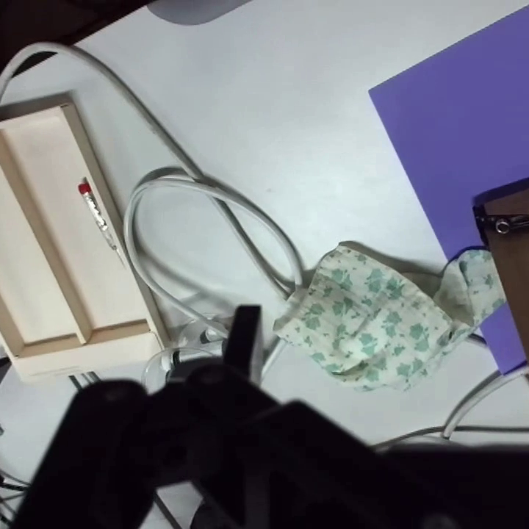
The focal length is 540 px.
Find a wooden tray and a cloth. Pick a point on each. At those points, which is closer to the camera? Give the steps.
Wooden tray: pixel (65, 298), depth ≈ 59.9 cm
Cloth: pixel (375, 328), depth ≈ 53.0 cm
Compare the depths: 53.0 < 59.9
Answer: cloth
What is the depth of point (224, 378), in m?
0.115
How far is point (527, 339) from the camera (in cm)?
40.4
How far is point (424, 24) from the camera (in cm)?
44.9
